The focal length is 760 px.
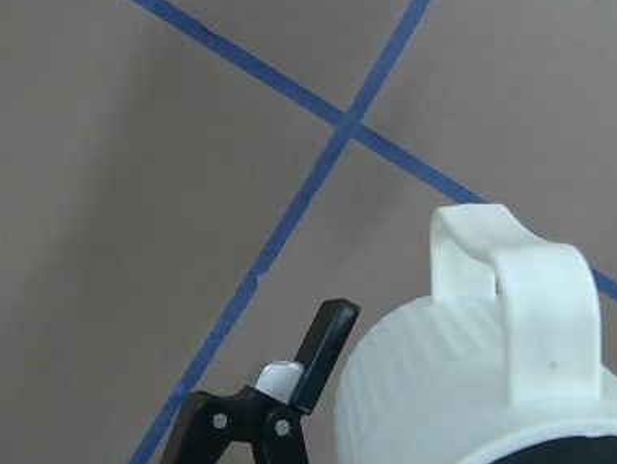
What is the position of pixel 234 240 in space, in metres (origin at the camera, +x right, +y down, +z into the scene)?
(-0.043, 0.005, 0.444)

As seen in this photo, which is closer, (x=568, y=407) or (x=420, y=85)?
(x=568, y=407)

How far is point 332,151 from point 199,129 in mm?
77

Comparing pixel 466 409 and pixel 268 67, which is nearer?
pixel 466 409

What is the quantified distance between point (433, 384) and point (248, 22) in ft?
0.985

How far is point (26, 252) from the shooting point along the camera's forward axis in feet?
1.426

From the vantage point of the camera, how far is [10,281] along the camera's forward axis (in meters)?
0.436

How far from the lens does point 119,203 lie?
1.427 ft

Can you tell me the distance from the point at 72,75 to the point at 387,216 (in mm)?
197

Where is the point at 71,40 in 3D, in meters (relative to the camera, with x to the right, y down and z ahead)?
(-0.132, -0.107, 0.419)

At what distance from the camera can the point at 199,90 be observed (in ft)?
1.407

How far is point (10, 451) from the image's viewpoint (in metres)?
0.451

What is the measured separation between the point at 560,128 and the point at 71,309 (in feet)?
1.006

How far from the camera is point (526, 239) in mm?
175

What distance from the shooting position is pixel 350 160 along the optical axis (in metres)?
0.442

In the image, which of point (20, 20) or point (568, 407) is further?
point (20, 20)

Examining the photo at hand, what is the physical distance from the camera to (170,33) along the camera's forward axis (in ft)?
1.388

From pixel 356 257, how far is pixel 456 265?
0.809 feet

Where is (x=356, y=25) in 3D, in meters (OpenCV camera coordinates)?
(0.028, -0.119, 0.431)

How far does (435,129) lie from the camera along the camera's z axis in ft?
1.456

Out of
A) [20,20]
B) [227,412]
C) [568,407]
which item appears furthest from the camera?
[20,20]

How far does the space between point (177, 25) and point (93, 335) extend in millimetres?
185

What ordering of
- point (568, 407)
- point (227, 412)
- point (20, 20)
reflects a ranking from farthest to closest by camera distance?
point (20, 20) → point (227, 412) → point (568, 407)
